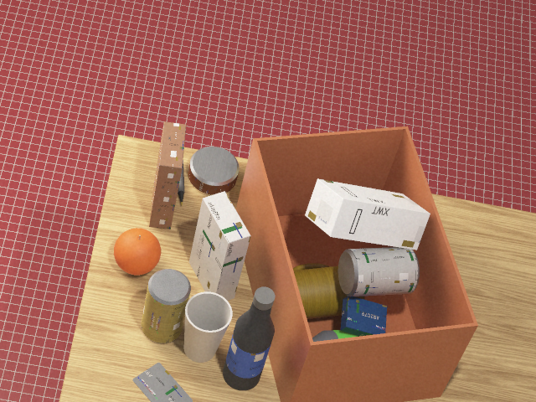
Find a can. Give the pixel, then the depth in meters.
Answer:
[378,271], 2.255 meters

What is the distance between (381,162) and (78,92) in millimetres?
1392

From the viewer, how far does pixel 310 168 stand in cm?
240.7

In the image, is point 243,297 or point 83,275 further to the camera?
point 83,275

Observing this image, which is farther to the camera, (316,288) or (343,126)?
(343,126)

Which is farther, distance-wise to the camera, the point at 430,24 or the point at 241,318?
the point at 430,24

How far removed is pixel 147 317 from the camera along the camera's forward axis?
2.280 meters

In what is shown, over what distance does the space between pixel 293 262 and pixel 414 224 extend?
260 mm

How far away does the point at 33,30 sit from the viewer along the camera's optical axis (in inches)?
147.37

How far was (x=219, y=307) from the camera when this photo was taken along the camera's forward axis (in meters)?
2.274

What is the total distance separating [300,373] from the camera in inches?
85.40

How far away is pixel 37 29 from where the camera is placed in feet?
12.294

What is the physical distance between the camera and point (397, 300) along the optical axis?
243.9cm

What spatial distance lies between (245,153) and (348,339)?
1.541 m

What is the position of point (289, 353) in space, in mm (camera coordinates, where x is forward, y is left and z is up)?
(2218, -32, -231)

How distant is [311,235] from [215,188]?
0.594 ft

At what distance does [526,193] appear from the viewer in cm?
368.8

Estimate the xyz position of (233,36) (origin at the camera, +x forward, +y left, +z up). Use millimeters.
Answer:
(3844, 91, 431)
